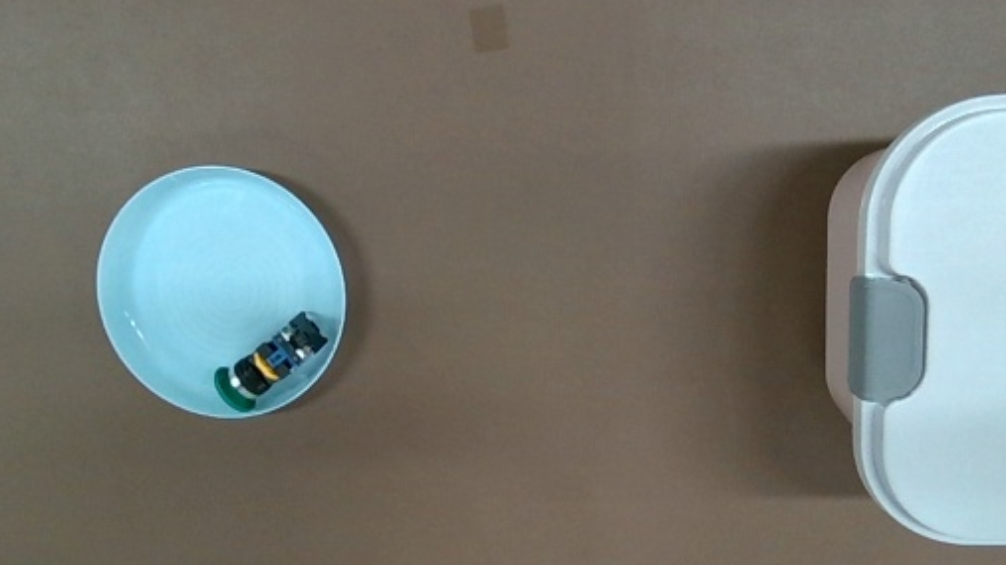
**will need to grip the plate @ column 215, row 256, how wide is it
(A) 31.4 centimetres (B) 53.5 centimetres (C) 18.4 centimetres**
C

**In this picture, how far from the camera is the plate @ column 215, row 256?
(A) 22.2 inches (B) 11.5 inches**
A

